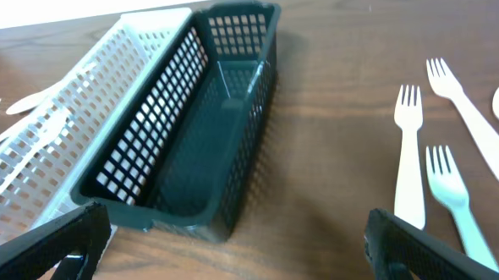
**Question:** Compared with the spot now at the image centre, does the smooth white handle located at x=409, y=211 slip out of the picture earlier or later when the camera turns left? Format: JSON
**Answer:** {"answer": "earlier"}

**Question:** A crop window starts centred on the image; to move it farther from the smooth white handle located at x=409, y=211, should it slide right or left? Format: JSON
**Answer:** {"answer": "left"}

